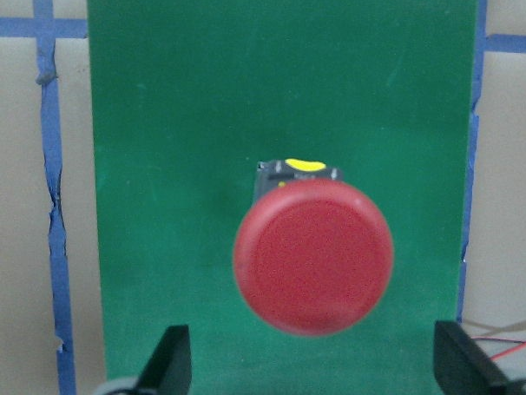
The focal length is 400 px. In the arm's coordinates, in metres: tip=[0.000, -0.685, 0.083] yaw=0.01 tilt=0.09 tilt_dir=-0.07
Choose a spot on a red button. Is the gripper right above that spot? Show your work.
Red button: pixel (313, 252)
Going straight down, the gripper lands at: (305, 322)
Error right in the image ≈ -0.001 m
Error up in the image ≈ 0.038 m
Image right, in the arm's axes = (cos(yaw), sin(yaw)) = (cos(0.01), sin(0.01)) = (1.000, 0.010)
Image up, in the arm's axes = (-sin(yaw), cos(yaw)) = (-0.010, 1.000)
Move = error right × image right + error up × image up = -0.001 × (1.000, 0.010) + 0.038 × (-0.010, 1.000) = (-0.001, 0.038) m
Goal = tip + move = (0.000, -0.685) + (-0.001, 0.038) = (-0.001, -0.647) m
Distance to move = √((-0.001)² + 0.038²) = 0.038 m
Lined up (within 0.02 m)? 0.038 ≥ 0.02, so no
